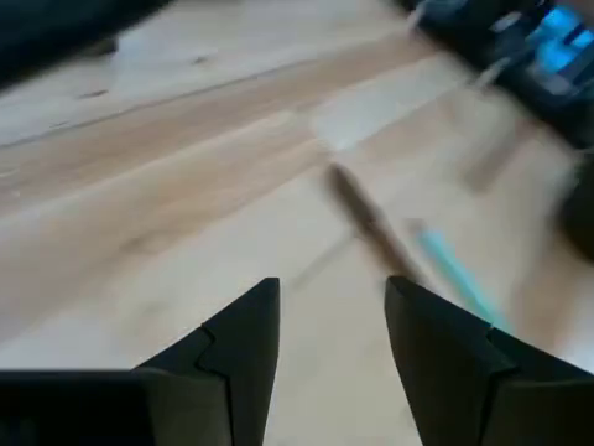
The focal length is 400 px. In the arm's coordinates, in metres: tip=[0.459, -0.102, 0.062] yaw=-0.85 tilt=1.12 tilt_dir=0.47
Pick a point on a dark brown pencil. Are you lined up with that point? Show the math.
Dark brown pencil: at (371, 223)
Going straight down, the gripper lands at: (252, 373)
Error right in the picture ~ 0.063 m
Error up in the picture ~ 0.094 m
Picture right, in the arm's axes = (cos(yaw), sin(yaw)) = (cos(-0.85), sin(-0.85)) = (0.660, -0.751)
Picture up, in the arm's axes = (-sin(yaw), cos(yaw)) = (0.751, 0.660)
Move = error right * picture right + error up * picture up = 0.063 * (0.660, -0.751) + 0.094 * (0.751, 0.660) = (0.112, 0.015) m
Goal = tip + move = (0.459, -0.102) + (0.112, 0.015) = (0.571, -0.087) m
Distance to move = sqrt(0.112**2 + 0.015**2) = 0.113 m
Lined up (within 0.02 m)? 0.113 >= 0.02, so no
